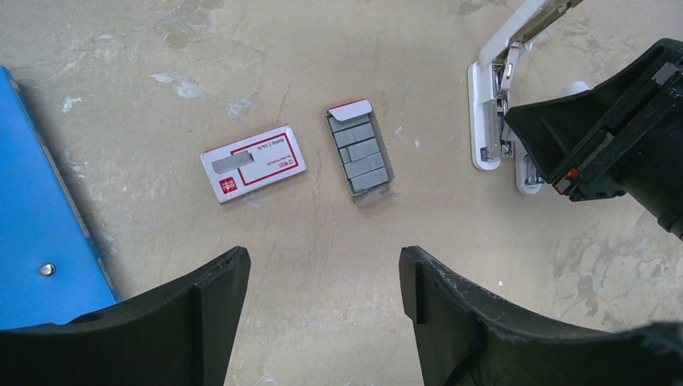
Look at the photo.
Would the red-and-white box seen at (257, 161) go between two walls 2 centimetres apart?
no
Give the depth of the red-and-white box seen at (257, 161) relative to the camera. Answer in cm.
25.1 centimetres
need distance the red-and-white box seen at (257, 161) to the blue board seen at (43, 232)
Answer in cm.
13.3 centimetres
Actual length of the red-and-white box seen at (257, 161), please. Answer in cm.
6.7 centimetres
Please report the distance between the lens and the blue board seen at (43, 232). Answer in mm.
202 millimetres
